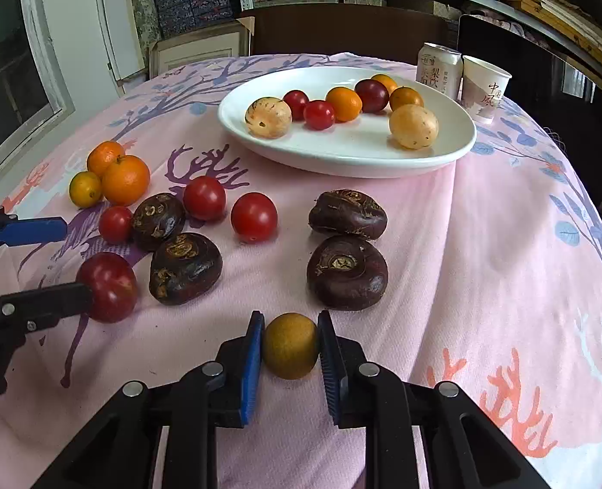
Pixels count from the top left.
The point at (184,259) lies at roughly 13.1 cm from the camera.
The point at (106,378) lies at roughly 10.5 cm from the camera.
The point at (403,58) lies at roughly 81.2 cm from the camera.
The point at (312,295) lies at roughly 13.8 cm from the camera.
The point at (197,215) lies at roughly 16.5 cm from the camera.
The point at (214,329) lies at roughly 12.7 cm from the camera.
